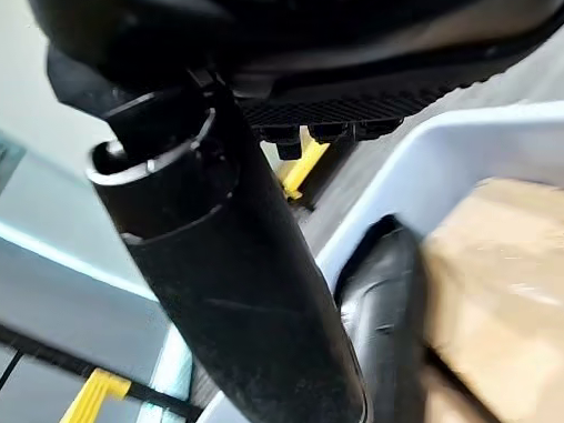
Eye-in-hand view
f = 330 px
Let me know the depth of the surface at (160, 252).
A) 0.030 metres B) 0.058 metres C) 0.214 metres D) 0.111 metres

B

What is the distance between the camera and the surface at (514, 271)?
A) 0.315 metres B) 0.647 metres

A

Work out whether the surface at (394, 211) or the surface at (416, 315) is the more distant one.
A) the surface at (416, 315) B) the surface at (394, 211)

B

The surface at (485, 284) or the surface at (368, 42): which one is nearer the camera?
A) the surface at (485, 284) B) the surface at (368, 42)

B

